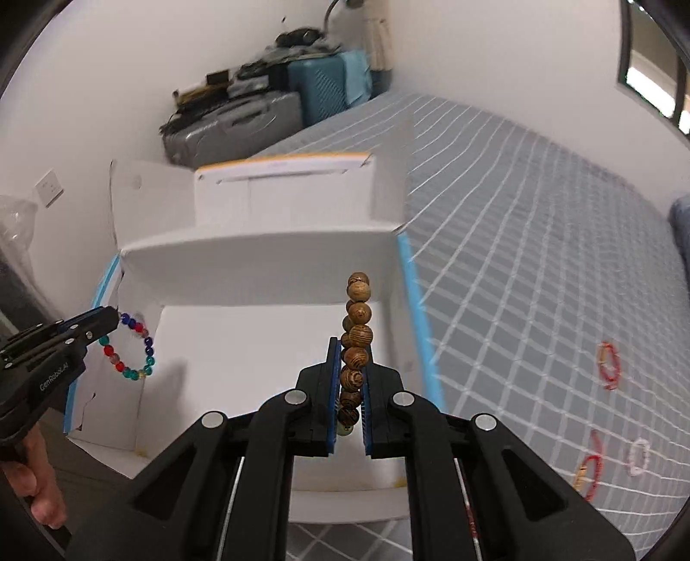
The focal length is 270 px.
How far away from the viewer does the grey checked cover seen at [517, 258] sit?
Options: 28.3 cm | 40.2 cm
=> 40.2 cm
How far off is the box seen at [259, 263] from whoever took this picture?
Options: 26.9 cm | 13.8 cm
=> 26.9 cm
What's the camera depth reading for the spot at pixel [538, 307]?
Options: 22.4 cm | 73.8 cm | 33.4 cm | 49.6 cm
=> 33.4 cm
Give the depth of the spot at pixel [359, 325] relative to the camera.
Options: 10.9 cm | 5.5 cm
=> 10.9 cm
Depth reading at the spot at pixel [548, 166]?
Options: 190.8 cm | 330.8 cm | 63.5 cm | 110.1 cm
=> 63.5 cm
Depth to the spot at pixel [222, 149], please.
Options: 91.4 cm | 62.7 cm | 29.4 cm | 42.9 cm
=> 62.7 cm
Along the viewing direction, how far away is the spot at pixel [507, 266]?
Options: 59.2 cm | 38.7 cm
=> 38.7 cm
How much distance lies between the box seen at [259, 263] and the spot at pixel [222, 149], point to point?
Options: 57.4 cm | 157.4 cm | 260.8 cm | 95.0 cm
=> 57.4 cm
